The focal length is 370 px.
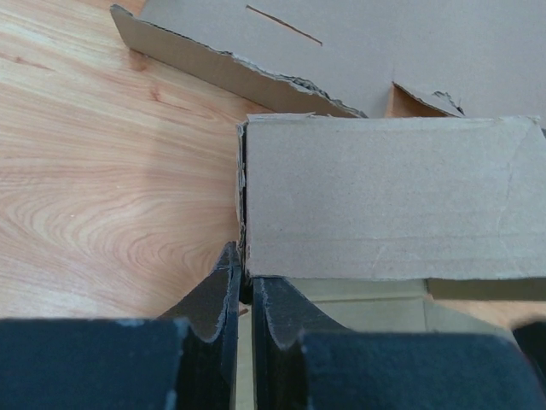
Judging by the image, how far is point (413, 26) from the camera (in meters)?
0.300

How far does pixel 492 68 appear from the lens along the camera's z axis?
12.59 inches

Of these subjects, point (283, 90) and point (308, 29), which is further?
point (308, 29)

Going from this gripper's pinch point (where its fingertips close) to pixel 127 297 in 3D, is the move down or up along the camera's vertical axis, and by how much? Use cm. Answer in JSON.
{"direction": "down", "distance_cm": 3.1}

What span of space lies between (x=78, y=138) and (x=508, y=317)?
0.312 meters

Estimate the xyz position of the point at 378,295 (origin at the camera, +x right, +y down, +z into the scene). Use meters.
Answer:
(0.065, 0.056, 0.233)

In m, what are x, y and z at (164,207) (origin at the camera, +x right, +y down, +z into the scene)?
(-0.063, 0.001, 0.208)

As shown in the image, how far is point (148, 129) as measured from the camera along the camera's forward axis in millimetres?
215

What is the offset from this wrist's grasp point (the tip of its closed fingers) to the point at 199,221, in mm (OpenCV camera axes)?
(-32, -9, 65)

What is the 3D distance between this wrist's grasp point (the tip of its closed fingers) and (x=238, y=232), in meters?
0.072

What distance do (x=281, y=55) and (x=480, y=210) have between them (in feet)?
0.583

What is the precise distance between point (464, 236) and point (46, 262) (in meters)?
0.189

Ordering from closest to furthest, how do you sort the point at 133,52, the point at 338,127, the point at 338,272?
the point at 338,272, the point at 338,127, the point at 133,52

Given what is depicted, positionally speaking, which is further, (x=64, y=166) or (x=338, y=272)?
(x=64, y=166)

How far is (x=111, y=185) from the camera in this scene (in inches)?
7.91

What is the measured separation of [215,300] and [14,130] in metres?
0.173

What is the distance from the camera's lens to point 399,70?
0.286 m

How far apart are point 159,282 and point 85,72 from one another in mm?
130

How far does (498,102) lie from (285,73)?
0.617 feet

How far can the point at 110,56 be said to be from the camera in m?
0.215

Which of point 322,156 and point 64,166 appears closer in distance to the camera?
point 322,156

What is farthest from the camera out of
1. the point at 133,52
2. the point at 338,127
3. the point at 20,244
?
the point at 133,52

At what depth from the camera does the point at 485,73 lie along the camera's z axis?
0.316 metres

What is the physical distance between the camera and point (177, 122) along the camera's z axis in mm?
221

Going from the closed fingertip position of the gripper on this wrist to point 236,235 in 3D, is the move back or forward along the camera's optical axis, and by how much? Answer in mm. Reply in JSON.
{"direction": "forward", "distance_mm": 71}

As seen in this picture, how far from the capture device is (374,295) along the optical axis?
0.232m

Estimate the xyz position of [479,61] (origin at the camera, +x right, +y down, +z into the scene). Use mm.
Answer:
(170, -119, 316)
